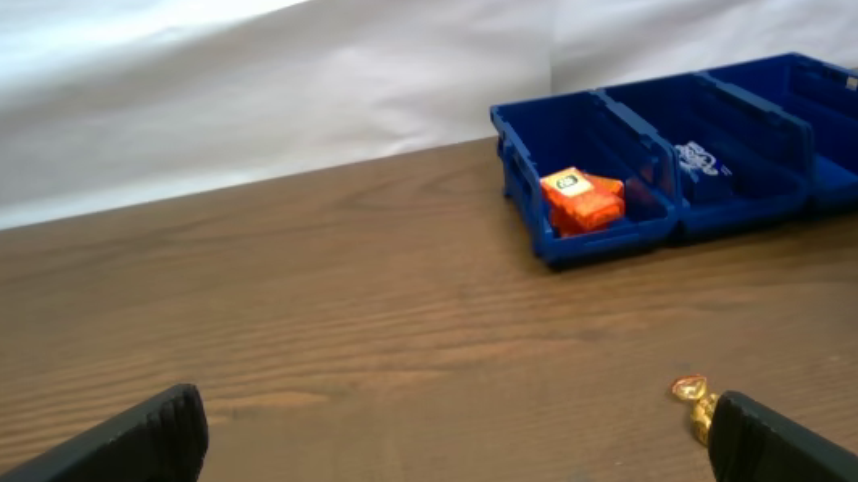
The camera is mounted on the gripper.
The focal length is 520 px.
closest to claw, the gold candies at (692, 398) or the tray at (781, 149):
The gold candies.
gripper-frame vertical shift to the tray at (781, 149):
Down by 46 mm.
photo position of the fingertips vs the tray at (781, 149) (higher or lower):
Lower.
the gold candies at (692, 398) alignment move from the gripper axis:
Right by 123 mm and down by 134 mm.
